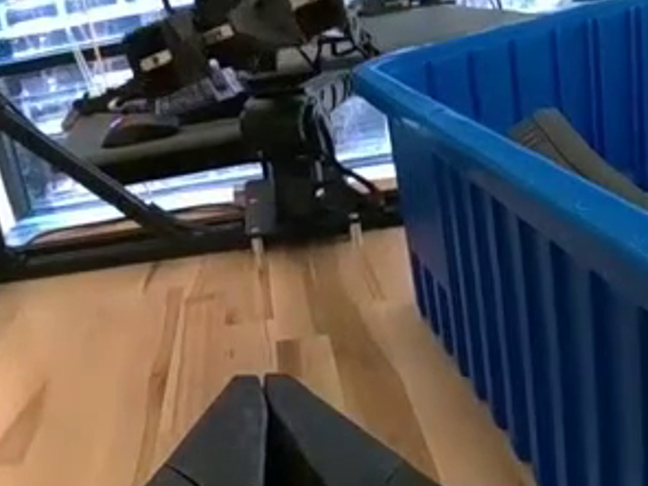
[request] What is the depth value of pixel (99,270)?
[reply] about 77.1 centimeters
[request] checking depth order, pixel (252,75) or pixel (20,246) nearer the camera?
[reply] pixel (252,75)
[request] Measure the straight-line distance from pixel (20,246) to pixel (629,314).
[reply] about 69.6 centimeters
